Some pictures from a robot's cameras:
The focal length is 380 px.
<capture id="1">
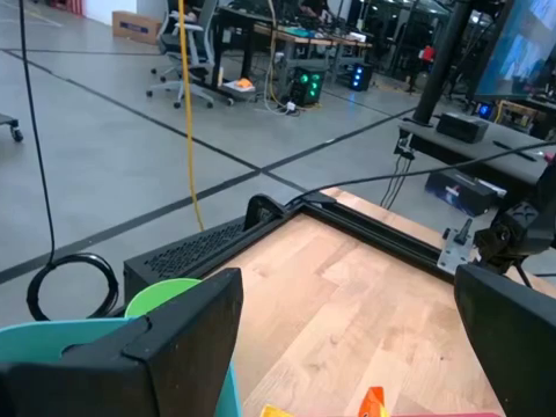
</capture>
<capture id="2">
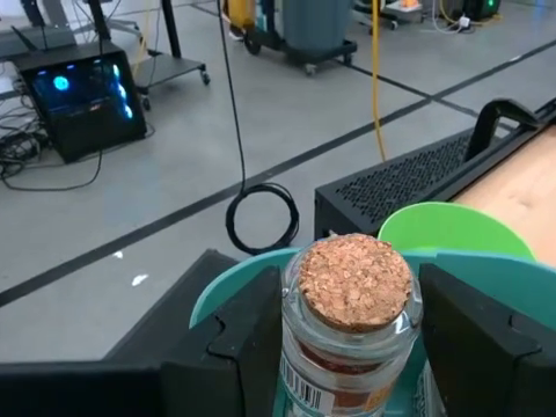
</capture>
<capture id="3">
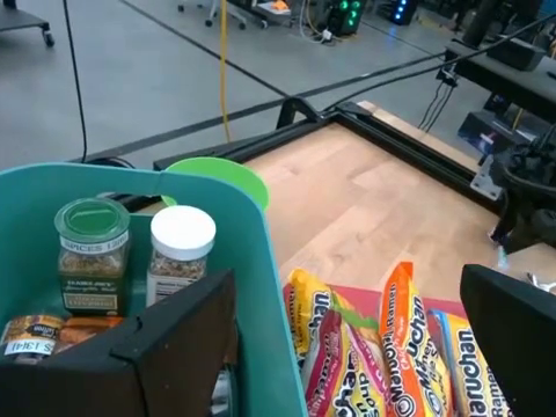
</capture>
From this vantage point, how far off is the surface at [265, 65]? around 3.31 m
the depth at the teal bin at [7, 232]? around 0.28 m
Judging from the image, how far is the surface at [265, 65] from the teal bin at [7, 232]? around 3.29 m
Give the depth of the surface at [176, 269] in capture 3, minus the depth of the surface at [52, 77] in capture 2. -1.65 m
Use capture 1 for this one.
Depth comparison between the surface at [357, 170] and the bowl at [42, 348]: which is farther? the surface at [357, 170]
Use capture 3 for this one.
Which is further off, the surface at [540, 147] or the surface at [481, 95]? the surface at [481, 95]
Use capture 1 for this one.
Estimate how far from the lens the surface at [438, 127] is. around 1.03 m
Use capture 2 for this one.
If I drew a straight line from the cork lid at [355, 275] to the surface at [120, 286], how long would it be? around 1.47 m
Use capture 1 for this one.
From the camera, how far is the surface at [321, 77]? around 5.05 m
